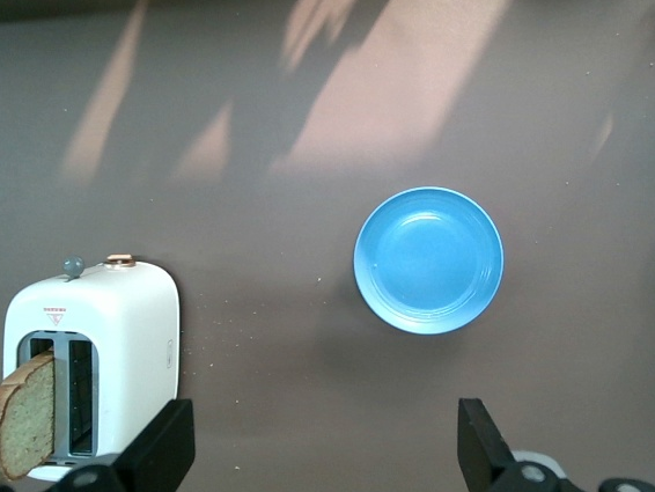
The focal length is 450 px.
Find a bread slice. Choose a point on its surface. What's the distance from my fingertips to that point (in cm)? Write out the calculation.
Where the fingertips would meet: at (327, 408), depth ≈ 16.4 cm
Bread slice: at (19, 406), depth ≈ 43.2 cm
Forward = object depth - fingertip depth = 43.2 - 16.4 = 26.8 cm
Right of the fingertips ≈ -31.7 cm
Down from the fingertips ≈ 10.2 cm
Distance = sqrt(forward^2 + right^2 + down^2) = sqrt(26.8^2 + (-31.7)^2 + 10.2^2) = 42.7 cm
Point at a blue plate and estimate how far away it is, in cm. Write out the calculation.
Position in the image: (429, 250)
Opposite edges: (354, 261), (502, 261)
Apparent size = 502 - 354 = 148 px
Physical size ≈ 19.8 cm
Depth = focal length * physical size / apparent size = 450 * 19.8 / 148 = 60.2 cm
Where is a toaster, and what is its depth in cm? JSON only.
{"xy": [109, 320], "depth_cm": 47.3}
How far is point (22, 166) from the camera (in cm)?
62.4
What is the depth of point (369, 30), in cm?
60.2
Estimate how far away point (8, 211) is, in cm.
62.8
